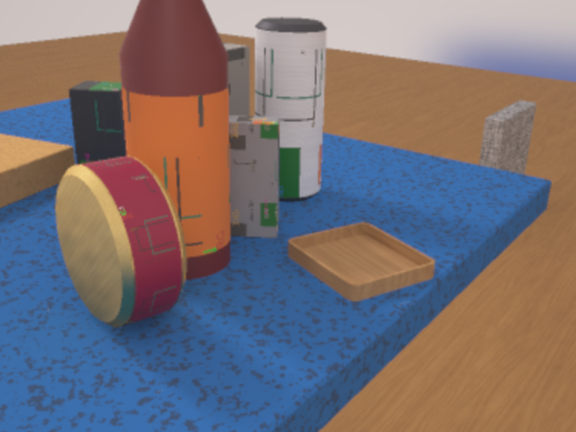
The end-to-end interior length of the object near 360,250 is 71 millimetres.
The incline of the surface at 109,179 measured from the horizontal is 19 degrees.
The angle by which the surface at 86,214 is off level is 90 degrees.
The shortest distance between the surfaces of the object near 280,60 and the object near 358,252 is 74 millimetres.
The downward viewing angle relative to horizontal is 22 degrees.
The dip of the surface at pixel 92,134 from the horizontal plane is 90 degrees.
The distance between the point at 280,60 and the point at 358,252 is 152 millimetres.
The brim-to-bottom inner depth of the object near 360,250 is 8 millimetres.
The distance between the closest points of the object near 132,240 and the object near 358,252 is 94 millimetres.
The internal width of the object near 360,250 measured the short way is 61 millimetres.
